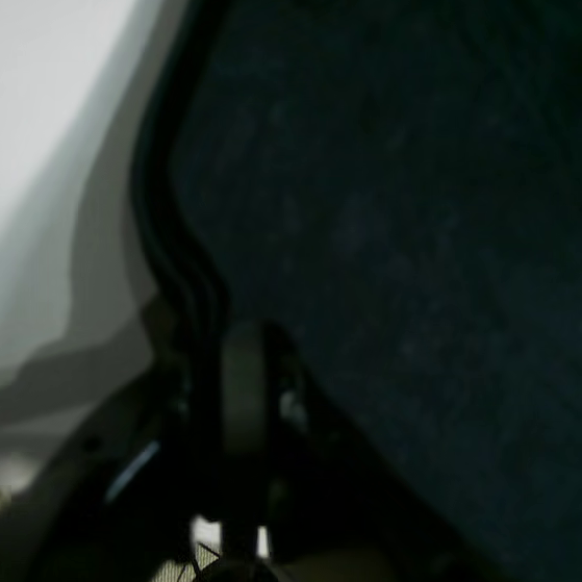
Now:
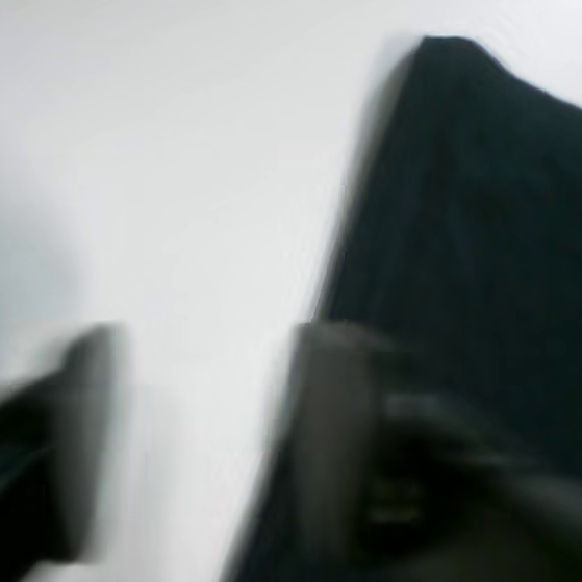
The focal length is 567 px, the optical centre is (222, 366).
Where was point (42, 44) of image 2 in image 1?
out of view
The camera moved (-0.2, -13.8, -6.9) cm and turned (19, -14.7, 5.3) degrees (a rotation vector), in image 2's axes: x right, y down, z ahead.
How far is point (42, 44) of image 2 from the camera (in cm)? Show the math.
Same point in image 1: out of view, so can't triangulate
Depth ≈ 19.2 cm
